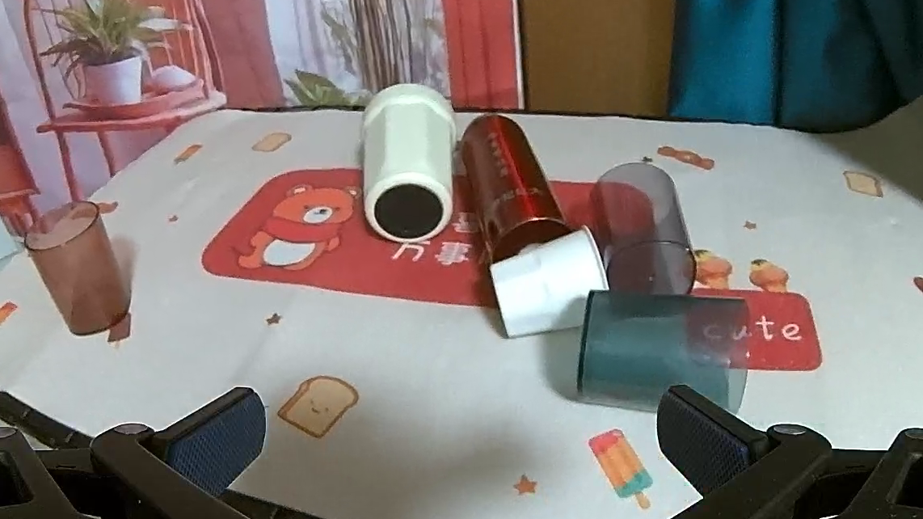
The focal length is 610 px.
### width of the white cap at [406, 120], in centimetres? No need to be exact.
I'd estimate 7 centimetres.

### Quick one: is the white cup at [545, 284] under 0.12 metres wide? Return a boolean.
True

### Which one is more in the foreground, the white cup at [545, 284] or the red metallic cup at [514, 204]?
That's the white cup.

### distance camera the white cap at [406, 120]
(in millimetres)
Its depth is about 506 millimetres.

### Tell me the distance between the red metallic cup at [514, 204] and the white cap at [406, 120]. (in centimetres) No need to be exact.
approx 14 centimetres

